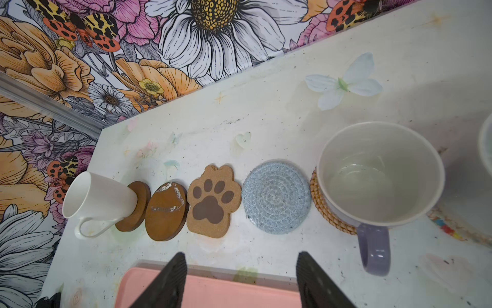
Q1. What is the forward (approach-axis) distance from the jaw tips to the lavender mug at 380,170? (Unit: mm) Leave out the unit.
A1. 120

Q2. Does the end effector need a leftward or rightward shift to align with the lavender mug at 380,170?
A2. right

